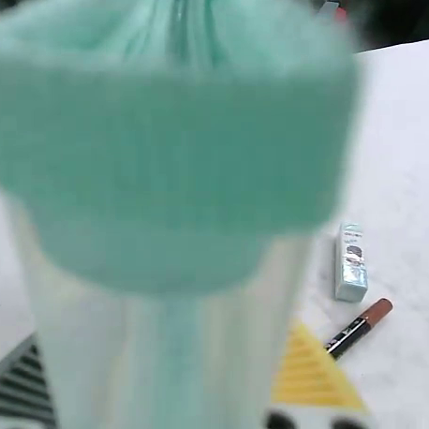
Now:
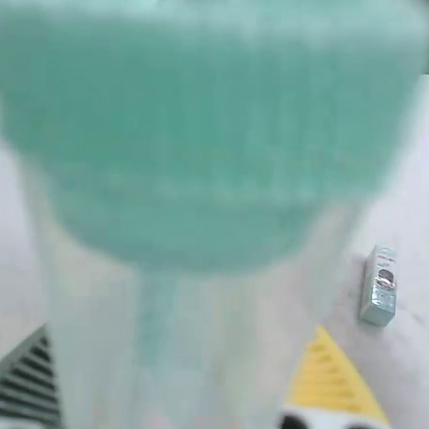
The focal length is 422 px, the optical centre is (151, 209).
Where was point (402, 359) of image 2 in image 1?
[379, 330]
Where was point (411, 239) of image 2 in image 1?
[376, 212]
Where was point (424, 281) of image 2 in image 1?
[393, 251]
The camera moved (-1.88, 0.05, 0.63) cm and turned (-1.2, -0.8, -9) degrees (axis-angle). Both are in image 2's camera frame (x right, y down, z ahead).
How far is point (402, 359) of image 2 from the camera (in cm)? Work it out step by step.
Match in image 1: (379, 330)
Lens distortion: small
With the camera's turn undone = (379, 330) rotated by (1.2, 0.8, 9) degrees = (364, 356)
Disparity in x = 364 - 402 = -38 px
Pixels from centre = 364 - 151 = 213 px
Depth = (focal length * move right - pixels from centre * move ahead) / disparity = (422 * (-1.88) - 213 * 0.63) / (-38) = (-793.36 - 134.19) / (-38) = -927.55 / (-38) = 24.4 cm
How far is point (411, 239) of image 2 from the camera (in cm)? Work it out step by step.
Match in image 1: (376, 212)
Lens distortion: small
With the camera's turn undone = (376, 212) rotated by (1.2, 0.8, 9) degrees = (381, 239)
Disparity in x = 381 - 411 = -30 px
Pixels from centre = 381 - 151 = 230 px
Depth = (focal length * move right - pixels from centre * move ahead) / disparity = (422 * (-1.88) - 230 * 0.63) / (-30) = (-793.36 - 144.9) / (-30) = -938.26 / (-30) = 31.3 cm
